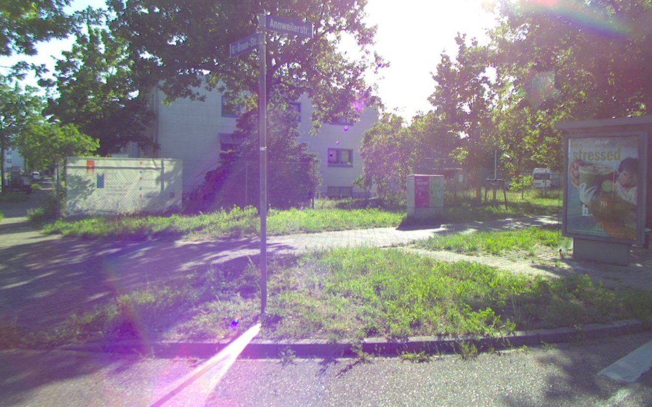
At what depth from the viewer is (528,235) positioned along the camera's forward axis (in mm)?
11469

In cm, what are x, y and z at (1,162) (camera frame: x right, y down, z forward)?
(-1852, -225, 2767)

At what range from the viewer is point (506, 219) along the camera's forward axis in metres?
16.2

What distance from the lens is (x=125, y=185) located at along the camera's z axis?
14.4 metres

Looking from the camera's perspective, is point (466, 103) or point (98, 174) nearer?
point (98, 174)

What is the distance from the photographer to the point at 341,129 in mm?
33146

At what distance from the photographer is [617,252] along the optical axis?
8832mm

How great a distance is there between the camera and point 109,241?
924cm

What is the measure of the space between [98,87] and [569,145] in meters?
24.6

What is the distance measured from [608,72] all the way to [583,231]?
6084 mm

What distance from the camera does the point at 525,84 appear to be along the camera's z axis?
1545cm

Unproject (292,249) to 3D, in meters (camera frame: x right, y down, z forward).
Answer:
(-0.61, 0.78, 8.92)

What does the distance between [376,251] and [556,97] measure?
7.84 meters

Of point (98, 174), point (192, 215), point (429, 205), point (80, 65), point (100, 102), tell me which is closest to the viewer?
point (192, 215)

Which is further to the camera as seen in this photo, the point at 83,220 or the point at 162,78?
the point at 162,78

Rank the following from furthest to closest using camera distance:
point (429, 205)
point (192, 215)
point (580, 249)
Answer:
point (429, 205) > point (192, 215) > point (580, 249)

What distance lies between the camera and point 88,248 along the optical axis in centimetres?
859

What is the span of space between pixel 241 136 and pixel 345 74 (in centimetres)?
671

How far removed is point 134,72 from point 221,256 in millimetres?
7435

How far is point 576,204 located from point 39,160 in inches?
544

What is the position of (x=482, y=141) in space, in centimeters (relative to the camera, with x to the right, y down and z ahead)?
(882, -335, 2805)

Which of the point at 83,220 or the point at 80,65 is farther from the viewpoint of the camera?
the point at 80,65

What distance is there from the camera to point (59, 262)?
753cm
